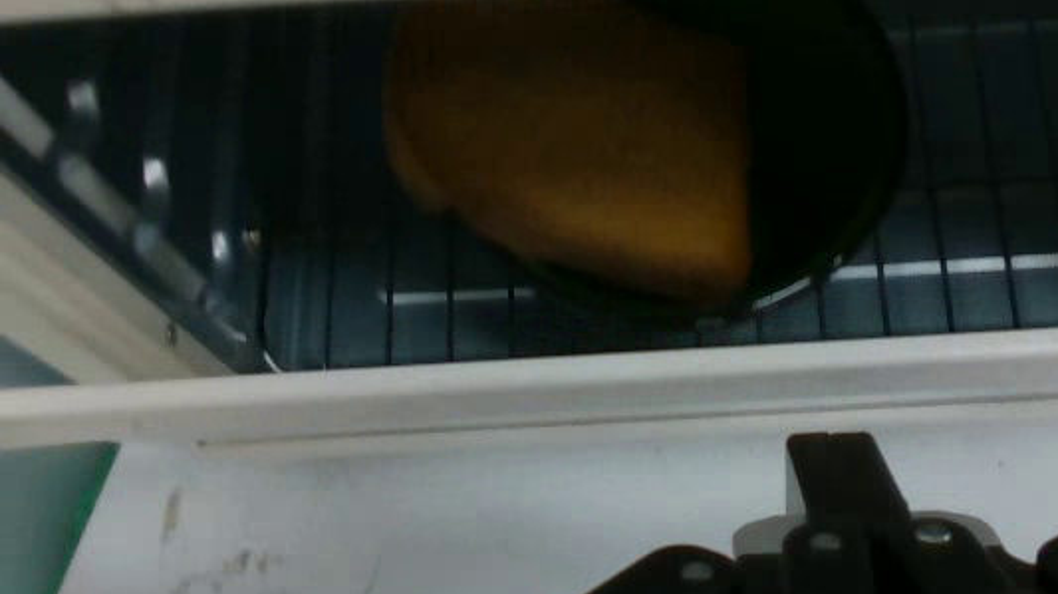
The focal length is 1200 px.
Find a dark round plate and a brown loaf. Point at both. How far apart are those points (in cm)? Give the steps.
Dark round plate: at (826, 90), depth ~ 43.7 cm
Brown loaf: at (570, 120), depth ~ 40.9 cm
Offset in the image plane ~ 9.3 cm
Depth offset = 43.7 - 40.9 = 2.8 cm
Total distance = sqrt(offset in the image plane**2 + depth offset**2) = sqrt(9.3**2 + 2.8**2) = 9.7 cm
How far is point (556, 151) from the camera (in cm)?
40.3
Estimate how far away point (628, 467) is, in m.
0.497
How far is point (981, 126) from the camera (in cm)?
51.7
